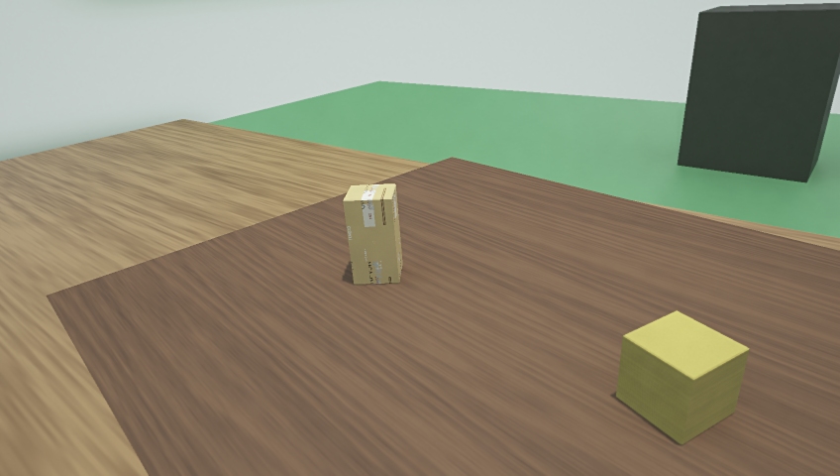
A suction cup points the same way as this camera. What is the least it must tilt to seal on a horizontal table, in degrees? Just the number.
65
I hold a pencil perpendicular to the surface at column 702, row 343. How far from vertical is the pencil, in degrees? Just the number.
0
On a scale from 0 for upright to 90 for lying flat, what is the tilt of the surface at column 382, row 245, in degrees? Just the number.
0
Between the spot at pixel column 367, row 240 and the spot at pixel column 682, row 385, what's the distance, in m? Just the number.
0.201
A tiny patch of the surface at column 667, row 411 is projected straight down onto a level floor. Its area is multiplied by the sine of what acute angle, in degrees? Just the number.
0
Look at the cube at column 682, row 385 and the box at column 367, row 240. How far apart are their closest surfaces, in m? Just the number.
0.158
